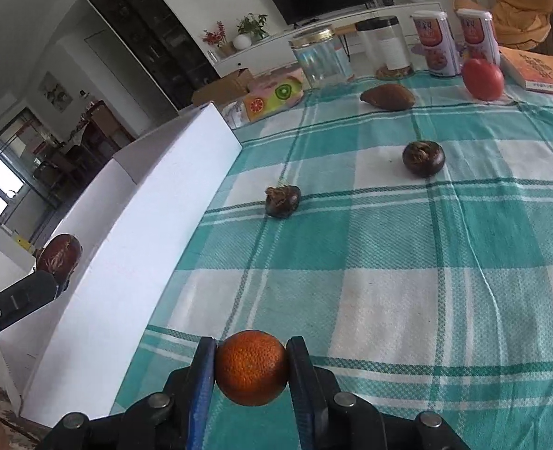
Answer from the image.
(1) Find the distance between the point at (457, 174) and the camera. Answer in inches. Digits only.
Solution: 9.7
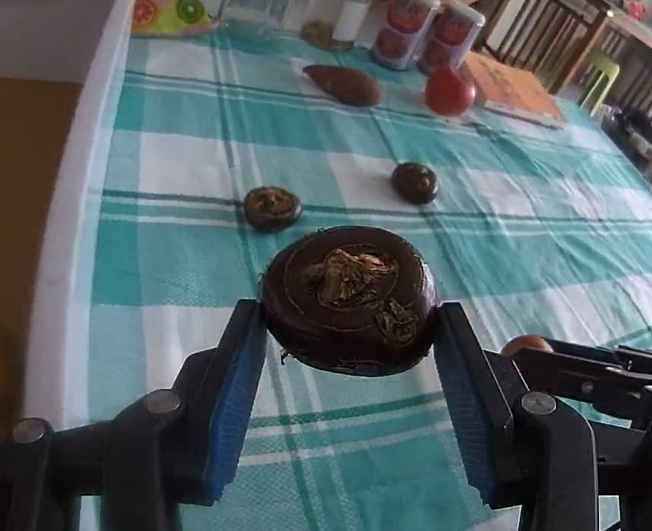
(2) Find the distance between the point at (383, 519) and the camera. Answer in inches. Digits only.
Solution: 9.5
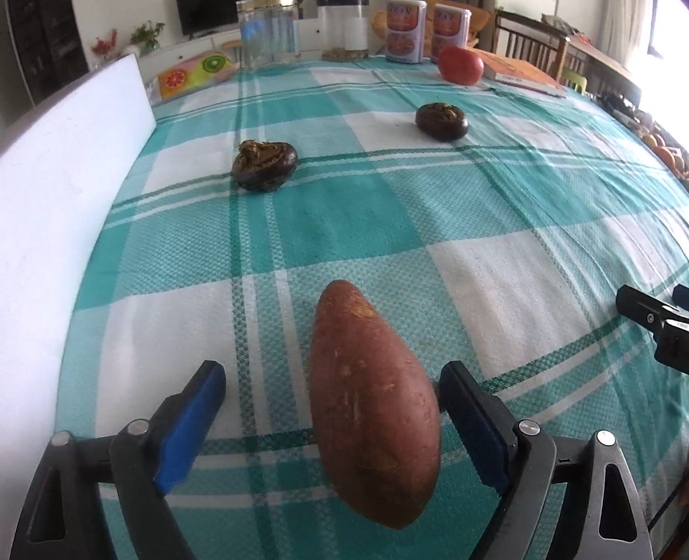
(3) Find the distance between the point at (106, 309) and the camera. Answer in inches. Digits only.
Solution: 5.0
